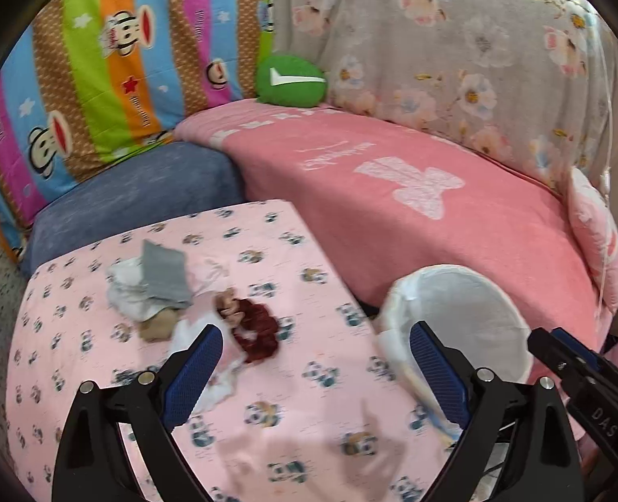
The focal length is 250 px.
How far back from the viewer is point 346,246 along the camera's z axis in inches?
20.50

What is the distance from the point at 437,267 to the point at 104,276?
0.557m

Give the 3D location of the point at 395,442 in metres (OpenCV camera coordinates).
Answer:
(0.086, 0.194, 0.183)

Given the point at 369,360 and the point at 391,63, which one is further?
the point at 391,63

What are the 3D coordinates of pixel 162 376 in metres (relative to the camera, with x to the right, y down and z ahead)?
(-0.053, 0.044, 0.068)

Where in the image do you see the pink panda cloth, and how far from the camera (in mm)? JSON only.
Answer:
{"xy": [294, 398], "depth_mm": 222}

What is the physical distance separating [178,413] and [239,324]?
0.195 meters

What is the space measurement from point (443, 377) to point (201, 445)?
0.237 metres

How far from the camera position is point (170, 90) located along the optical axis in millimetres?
691

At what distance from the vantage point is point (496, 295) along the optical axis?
321 mm

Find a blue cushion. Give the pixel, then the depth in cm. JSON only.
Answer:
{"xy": [142, 197], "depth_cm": 54.2}

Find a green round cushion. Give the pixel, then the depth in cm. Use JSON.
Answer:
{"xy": [290, 78], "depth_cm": 97.5}

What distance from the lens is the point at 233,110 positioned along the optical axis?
0.900m

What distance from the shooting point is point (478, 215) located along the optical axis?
43.4 cm

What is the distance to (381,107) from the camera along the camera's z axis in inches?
37.48

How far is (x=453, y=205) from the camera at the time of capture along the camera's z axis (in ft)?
1.471

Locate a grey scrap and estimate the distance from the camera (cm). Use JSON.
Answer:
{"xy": [164, 274], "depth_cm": 27.6}

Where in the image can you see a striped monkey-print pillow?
(90, 93)

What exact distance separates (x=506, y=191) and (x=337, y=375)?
0.701 m

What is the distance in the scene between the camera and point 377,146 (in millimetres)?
662

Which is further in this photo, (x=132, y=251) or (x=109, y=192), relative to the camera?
(x=109, y=192)

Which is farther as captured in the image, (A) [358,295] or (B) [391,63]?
(B) [391,63]
